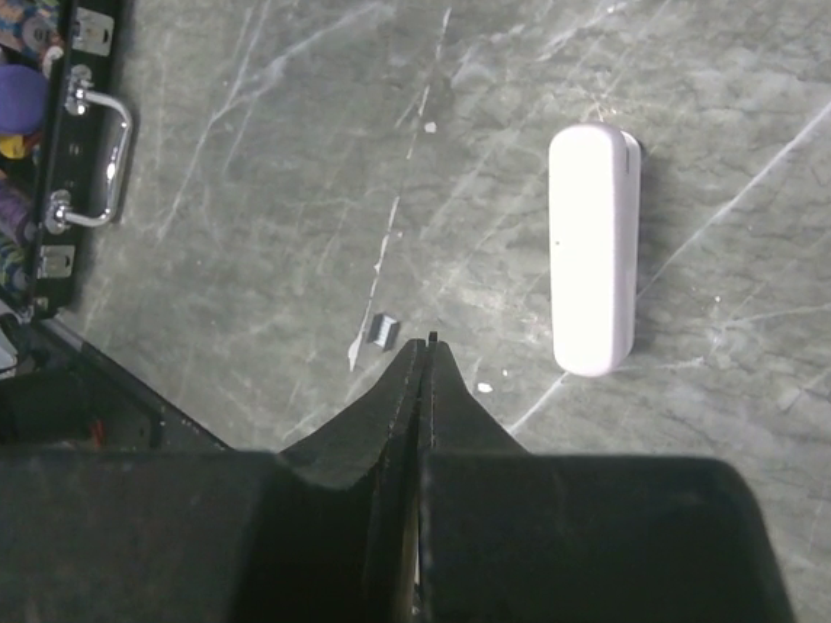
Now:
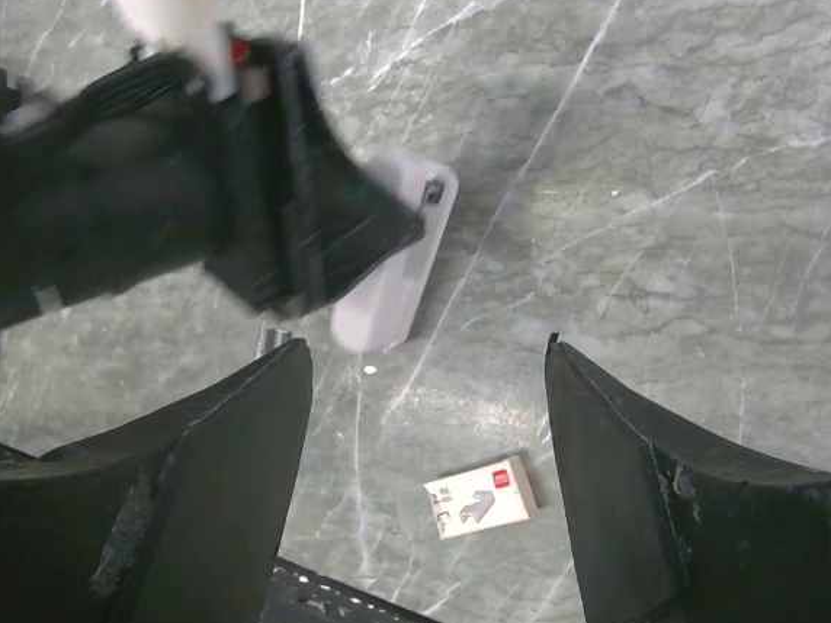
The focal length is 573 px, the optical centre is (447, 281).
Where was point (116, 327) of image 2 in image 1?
[212, 265]
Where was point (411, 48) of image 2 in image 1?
[607, 14]
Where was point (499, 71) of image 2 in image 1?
[722, 71]
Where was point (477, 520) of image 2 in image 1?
hidden
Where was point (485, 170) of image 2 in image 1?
[675, 197]
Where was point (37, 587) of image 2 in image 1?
on the gripper
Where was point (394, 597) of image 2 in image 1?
hidden
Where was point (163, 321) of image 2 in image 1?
[261, 272]
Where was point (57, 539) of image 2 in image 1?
on the gripper
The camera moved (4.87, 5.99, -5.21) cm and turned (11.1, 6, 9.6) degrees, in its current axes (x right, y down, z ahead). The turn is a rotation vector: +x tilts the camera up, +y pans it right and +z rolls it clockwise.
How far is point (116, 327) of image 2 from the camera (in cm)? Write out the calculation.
Match in image 1: (212, 265)
Lens distortion: small
With the camera's turn undone = (212, 265) rotated by (-11.1, -6, -9.6) degrees = (143, 427)
Parallax in y = 427 − 327 = 100 px
Pixels from centre = 427 − 281 = 146 px
Depth = (focal length × move down − pixels from centre × move ahead) ÷ parallax = (573 × 5.99 − 146 × (-5.21)) ÷ 100 = (3432.27 − (-760.66)) ÷ 100 = 4192.93 ÷ 100 = 41.9 cm
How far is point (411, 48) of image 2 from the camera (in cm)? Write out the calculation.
Match in image 1: (607, 14)
Lens distortion: small
With the camera's turn undone = (607, 14) rotated by (-11.1, -6, -9.6) degrees = (502, 127)
Parallax in x = 502 − 411 = 91 px
Pixels from centre = 502 − 447 = 55 px
Depth = (focal length × move right − pixels from centre × move ahead) ÷ parallax = (573 × 4.87 − 55 × (-5.21)) ÷ 91 = (2790.51 − (-286.55)) ÷ 91 = 3077.06 ÷ 91 = 33.8 cm
